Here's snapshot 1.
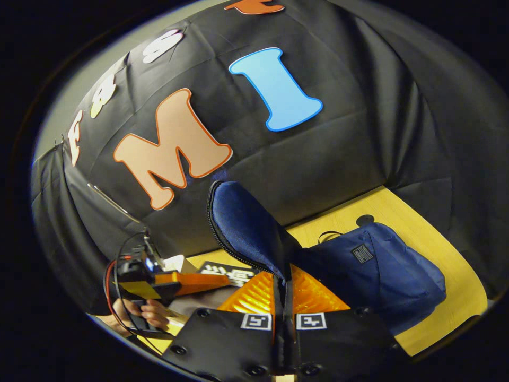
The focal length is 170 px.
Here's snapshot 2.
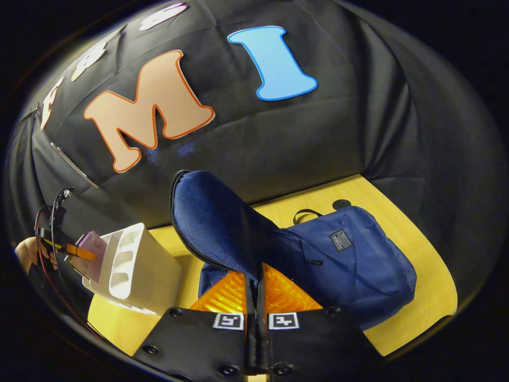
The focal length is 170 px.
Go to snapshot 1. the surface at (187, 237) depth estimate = 24.4 inches
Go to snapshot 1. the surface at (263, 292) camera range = 3.6 inches
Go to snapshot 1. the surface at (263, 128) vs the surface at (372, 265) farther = the surface at (263, 128)
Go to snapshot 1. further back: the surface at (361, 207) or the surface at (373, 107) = the surface at (361, 207)
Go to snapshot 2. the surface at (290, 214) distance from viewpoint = 17.7 inches
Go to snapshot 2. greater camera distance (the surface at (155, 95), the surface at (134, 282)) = the surface at (155, 95)
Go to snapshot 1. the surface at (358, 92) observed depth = 12.1 inches
